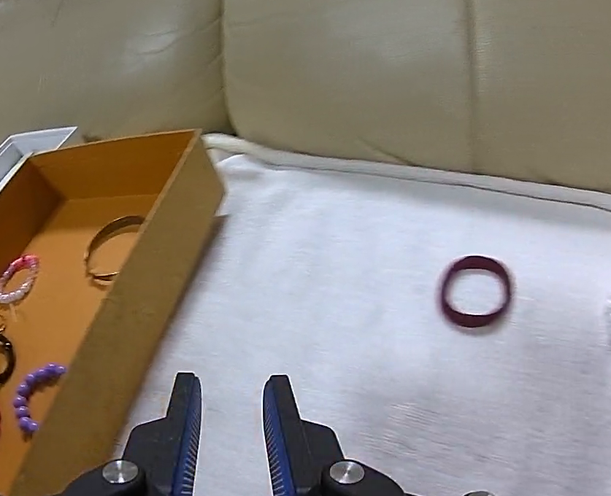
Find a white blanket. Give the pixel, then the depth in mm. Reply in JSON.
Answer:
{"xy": [366, 412], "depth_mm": 216}

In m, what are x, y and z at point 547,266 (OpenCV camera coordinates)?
(0.161, 0.010, 0.265)

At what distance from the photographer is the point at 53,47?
0.462 meters

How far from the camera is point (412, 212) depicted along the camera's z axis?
0.319 metres

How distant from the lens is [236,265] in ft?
0.999

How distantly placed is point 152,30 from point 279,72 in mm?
165

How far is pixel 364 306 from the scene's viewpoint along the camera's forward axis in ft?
0.867

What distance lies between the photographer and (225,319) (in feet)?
0.894

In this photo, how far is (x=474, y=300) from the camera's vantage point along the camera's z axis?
0.833 ft

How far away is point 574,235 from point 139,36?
455mm

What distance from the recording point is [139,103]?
0.445m

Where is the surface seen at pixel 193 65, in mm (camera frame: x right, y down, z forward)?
(-110, -192, 430)

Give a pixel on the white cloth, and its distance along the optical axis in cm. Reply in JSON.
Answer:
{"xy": [366, 376], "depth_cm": 23.1}

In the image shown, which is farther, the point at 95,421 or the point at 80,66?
the point at 80,66

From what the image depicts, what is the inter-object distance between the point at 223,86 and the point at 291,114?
0.103 meters

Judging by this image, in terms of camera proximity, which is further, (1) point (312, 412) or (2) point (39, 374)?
(2) point (39, 374)

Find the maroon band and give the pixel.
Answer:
(477, 295)

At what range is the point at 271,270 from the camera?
297 mm

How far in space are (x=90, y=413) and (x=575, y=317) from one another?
282 mm

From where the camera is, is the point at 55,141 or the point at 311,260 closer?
the point at 311,260

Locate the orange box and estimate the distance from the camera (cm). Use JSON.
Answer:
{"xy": [147, 259], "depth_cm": 25.1}
